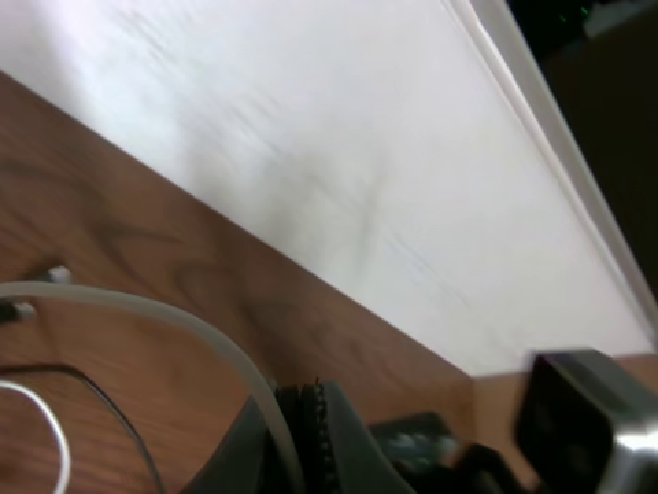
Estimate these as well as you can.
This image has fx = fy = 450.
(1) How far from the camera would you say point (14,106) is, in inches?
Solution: 15.7 inches from the camera.
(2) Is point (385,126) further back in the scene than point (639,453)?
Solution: Yes
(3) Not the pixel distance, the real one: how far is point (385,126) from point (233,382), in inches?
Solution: 12.9 inches
